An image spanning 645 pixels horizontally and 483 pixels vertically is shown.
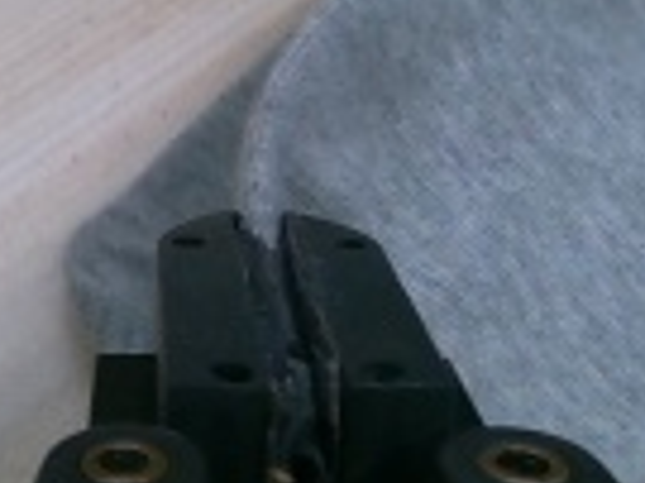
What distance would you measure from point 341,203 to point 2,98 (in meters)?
0.063

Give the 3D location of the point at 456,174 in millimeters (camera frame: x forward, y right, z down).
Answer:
(150, 18, -9)

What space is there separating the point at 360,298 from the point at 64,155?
0.276 feet

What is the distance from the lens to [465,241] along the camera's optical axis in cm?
14.6

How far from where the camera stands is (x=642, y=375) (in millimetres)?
143

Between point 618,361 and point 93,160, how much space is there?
8.3 cm

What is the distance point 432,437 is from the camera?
0.268 feet

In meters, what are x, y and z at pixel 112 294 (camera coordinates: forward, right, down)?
(0.151, -0.031, 0.008)

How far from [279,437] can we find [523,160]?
0.079 metres

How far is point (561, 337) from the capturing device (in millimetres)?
143

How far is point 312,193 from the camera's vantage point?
0.138m

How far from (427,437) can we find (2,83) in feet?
0.368

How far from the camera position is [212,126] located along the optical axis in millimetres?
171

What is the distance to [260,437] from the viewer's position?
0.267 ft

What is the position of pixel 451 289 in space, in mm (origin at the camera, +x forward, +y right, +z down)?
(141, 16, 6)

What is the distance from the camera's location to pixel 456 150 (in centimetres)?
15.1

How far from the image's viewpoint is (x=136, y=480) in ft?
0.234
